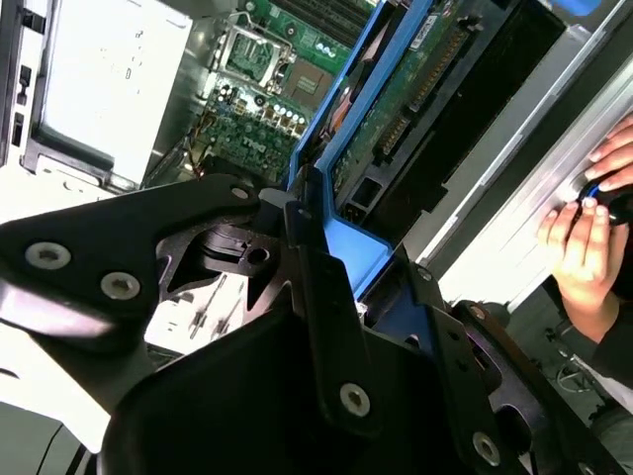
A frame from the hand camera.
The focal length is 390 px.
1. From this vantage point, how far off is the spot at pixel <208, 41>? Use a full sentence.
The spot at pixel <208, 41> lies at roughly 32.3 centimetres from the camera.
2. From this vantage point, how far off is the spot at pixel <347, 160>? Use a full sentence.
The spot at pixel <347, 160> lies at roughly 14.9 centimetres from the camera.
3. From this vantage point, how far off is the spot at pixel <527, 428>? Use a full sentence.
The spot at pixel <527, 428> lies at roughly 9.5 centimetres from the camera.
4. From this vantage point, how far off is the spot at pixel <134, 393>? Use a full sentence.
The spot at pixel <134, 393> lies at roughly 5.8 centimetres from the camera.
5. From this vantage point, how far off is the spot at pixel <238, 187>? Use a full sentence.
The spot at pixel <238, 187> lies at roughly 11.4 centimetres from the camera.
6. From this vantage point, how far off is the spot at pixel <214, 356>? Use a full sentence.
The spot at pixel <214, 356> lies at roughly 6.9 centimetres from the camera.
